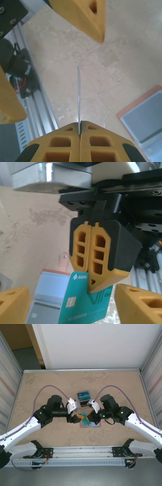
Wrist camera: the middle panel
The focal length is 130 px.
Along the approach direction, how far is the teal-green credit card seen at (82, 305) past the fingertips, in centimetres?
1.5 cm
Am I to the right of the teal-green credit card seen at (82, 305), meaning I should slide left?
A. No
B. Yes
A.
